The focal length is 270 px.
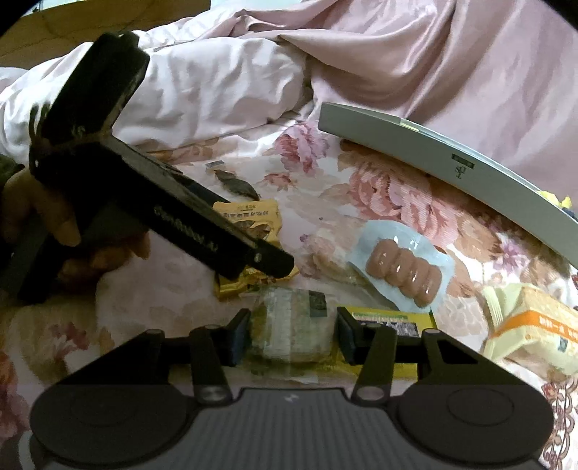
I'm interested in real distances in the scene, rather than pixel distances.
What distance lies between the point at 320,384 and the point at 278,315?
0.04m

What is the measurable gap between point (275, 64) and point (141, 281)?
396 mm

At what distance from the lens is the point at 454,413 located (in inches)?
1.67

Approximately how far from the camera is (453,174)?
0.694 feet

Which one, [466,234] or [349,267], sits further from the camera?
[466,234]

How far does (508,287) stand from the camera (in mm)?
167

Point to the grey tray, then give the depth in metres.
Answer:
[451,166], 0.210 metres

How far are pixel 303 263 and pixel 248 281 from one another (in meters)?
0.05

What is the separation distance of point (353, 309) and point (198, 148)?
0.31 m

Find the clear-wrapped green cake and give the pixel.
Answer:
[292, 325]

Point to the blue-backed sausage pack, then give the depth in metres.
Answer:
(403, 271), 0.186 metres

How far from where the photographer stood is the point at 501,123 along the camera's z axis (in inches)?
14.79

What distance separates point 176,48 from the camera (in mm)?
269

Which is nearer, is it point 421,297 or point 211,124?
point 421,297

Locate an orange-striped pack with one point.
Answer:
(534, 325)

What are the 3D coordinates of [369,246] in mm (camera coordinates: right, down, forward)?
(59, -3, 201)

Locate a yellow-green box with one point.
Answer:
[390, 321]

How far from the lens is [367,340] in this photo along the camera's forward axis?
3.74 inches

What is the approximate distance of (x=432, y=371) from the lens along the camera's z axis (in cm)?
6.1

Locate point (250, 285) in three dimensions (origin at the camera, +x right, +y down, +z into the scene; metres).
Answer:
(-0.030, 0.025, 0.187)

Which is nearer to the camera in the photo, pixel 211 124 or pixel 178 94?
pixel 178 94

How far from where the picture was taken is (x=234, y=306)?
0.18 m

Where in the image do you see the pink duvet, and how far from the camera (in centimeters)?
[433,54], 35.1 centimeters
